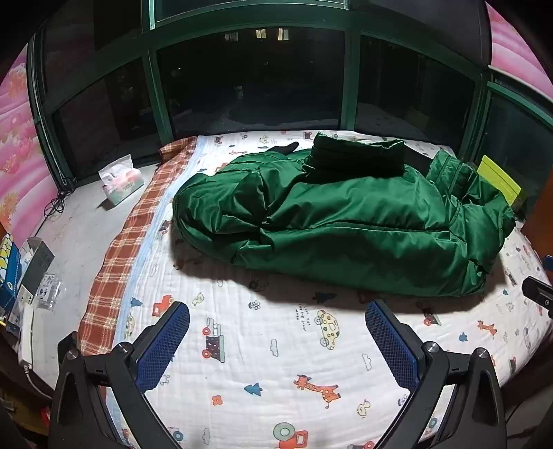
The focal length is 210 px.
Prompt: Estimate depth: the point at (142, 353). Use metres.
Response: about 0.060 m

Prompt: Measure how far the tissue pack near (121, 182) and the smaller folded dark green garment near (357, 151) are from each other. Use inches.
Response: about 27.1 in

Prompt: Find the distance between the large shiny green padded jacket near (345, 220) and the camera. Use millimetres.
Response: about 278 mm

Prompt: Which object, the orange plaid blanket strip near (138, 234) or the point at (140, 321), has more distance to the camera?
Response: the orange plaid blanket strip near (138, 234)

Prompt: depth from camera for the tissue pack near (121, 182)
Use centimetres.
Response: about 55.2 cm

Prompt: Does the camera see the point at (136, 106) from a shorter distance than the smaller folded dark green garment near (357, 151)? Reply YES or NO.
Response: NO

